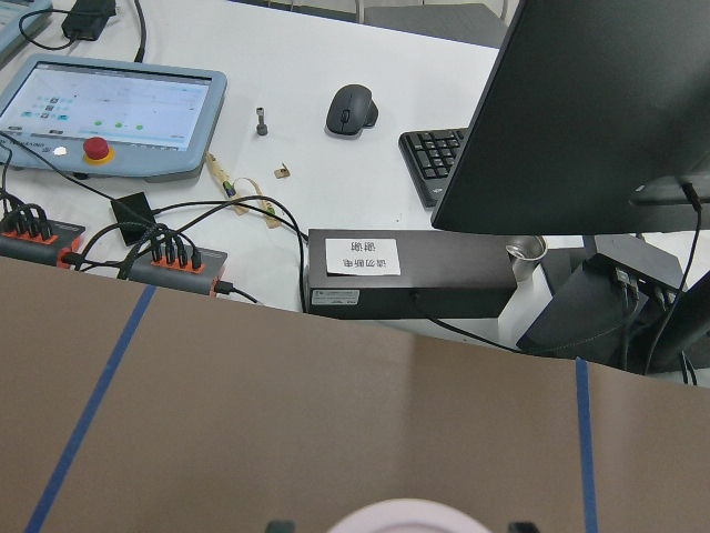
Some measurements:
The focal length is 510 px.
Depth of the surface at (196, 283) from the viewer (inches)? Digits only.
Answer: 22.2
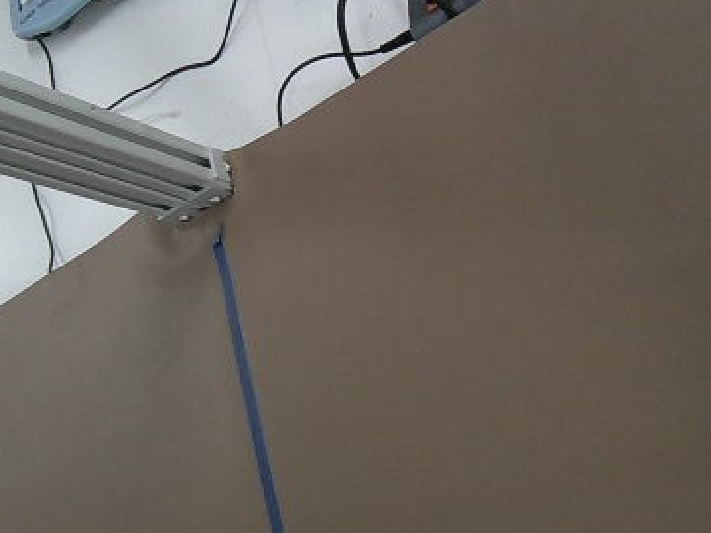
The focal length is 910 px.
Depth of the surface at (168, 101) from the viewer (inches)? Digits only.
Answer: 35.0
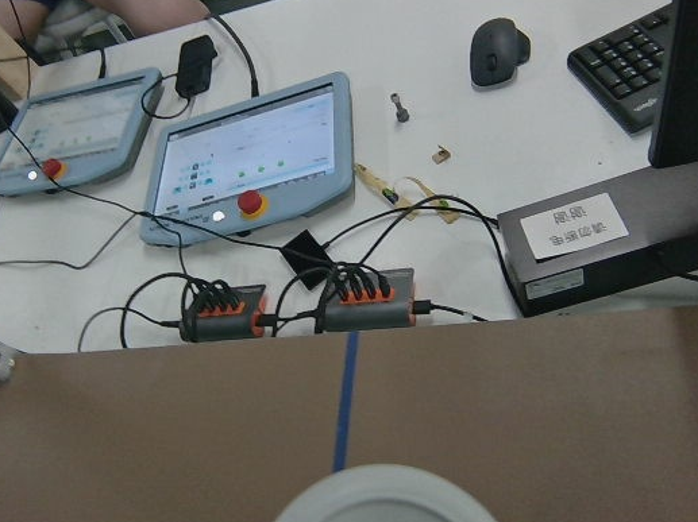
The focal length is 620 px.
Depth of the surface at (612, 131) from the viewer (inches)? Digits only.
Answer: 26.8
